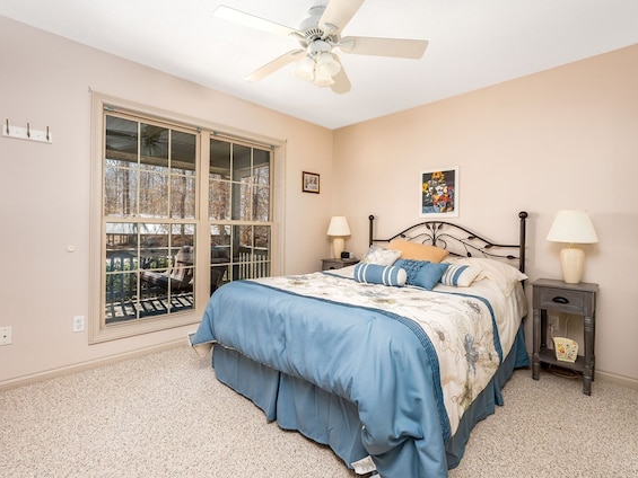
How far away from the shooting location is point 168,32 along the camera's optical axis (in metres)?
2.43

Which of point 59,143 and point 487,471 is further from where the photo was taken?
point 59,143

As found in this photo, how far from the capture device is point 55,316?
8.16ft

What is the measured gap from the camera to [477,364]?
1886mm

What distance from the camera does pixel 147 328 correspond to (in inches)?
120

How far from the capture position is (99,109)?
2657 mm

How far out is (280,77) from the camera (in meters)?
3.14

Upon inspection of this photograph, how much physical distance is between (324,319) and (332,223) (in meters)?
2.67

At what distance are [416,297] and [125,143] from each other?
9.18 ft

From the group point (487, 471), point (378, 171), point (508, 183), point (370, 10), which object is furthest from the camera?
point (378, 171)

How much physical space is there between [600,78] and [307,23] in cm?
243

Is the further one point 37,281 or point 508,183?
point 508,183

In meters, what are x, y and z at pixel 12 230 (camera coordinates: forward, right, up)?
(2.28, -2.19, 0.06)

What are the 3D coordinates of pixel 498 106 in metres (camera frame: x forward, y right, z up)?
(3.26, 1.71, 1.27)

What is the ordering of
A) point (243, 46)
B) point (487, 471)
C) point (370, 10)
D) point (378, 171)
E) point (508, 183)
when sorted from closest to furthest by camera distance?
1. point (487, 471)
2. point (370, 10)
3. point (243, 46)
4. point (508, 183)
5. point (378, 171)

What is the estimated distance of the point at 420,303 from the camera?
2.06m

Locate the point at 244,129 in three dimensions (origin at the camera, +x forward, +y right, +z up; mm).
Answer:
(3695, -841, 1234)

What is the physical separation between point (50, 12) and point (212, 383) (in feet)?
9.40

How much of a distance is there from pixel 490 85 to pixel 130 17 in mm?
3144

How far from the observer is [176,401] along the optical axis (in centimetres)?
221

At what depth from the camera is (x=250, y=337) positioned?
6.85 feet

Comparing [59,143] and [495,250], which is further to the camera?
[495,250]

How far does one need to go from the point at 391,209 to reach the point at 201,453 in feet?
10.4
